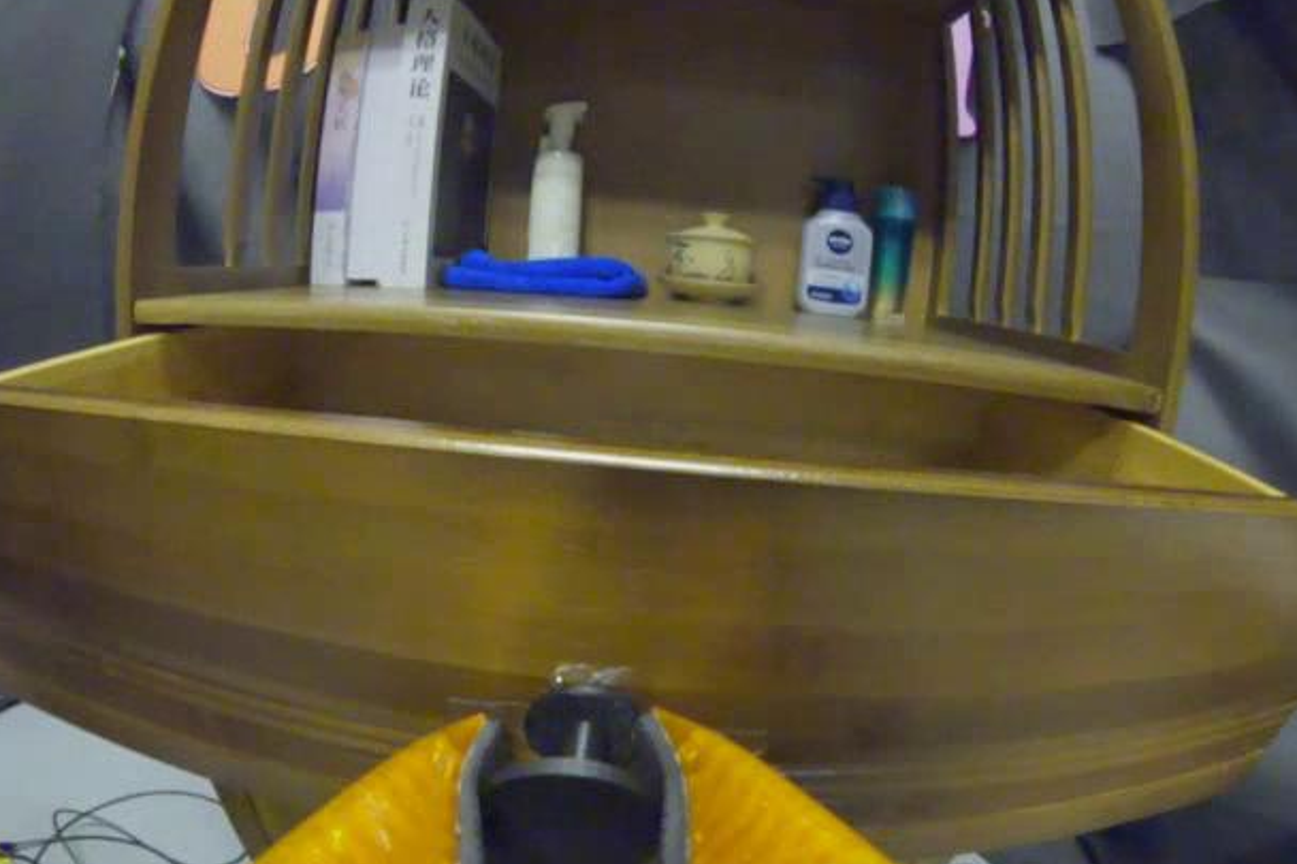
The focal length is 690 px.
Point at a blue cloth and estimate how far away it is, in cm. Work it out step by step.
Pixel: (540, 276)
Edges: (442, 273), (645, 280)
Size in the image = √((645 − 442)² + (280 − 273)²) = 203 px
Physical size ≈ 14.5 cm
Distance = focal length × physical size ÷ size in the image = 690 × 14.5 ÷ 203 = 49.3 cm
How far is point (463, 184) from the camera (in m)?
0.511
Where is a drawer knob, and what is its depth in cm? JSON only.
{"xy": [564, 730], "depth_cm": 12.0}
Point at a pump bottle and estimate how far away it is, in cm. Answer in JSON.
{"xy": [557, 182], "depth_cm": 53.7}
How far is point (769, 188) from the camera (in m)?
0.563
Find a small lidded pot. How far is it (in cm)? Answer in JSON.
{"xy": [709, 250], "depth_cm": 51.7}
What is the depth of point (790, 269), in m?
0.581
